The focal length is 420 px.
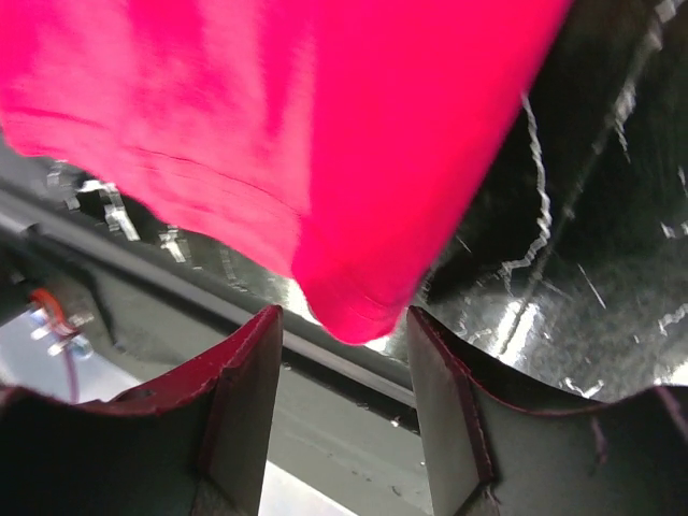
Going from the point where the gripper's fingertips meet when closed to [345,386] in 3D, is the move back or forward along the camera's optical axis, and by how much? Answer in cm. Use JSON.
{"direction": "forward", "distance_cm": 6.1}

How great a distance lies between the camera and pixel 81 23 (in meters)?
0.151

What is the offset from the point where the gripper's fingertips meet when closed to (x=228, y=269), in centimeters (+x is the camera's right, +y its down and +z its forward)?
(-5.6, -1.6, 5.2)

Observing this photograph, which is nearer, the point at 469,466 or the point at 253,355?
the point at 469,466

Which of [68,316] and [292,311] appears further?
[68,316]

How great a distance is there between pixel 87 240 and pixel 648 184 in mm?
295

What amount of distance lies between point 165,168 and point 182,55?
4.2 centimetres

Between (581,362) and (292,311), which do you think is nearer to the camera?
(581,362)

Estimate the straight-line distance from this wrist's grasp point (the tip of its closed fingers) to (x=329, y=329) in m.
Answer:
0.007

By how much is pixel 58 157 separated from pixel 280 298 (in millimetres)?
128

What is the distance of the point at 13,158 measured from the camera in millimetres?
248

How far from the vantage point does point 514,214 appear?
0.119 meters

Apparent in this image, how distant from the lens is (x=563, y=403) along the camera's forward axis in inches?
2.64

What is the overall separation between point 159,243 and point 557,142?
18.9cm

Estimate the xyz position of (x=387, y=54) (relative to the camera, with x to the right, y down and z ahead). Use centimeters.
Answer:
(1.0, -5.1, 10.3)

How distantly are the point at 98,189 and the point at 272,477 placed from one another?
0.765 ft

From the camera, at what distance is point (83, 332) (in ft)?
1.115

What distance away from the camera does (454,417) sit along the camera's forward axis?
3.43 inches

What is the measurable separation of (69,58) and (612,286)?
20.9cm

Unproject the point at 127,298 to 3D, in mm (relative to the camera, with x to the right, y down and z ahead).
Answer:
(-143, 23, 272)

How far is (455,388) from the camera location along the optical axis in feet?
0.279

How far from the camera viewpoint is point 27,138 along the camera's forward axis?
0.637 ft

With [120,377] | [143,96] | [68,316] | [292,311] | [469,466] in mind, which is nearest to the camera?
[469,466]

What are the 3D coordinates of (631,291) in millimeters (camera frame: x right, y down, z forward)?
(78, 8, 114)

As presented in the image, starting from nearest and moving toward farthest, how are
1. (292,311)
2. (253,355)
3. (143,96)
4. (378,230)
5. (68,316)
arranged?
(253,355), (378,230), (143,96), (292,311), (68,316)

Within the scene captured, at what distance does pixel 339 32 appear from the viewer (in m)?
0.107

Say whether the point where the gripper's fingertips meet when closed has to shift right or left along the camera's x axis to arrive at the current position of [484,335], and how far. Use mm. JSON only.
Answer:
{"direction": "right", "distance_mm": 50}
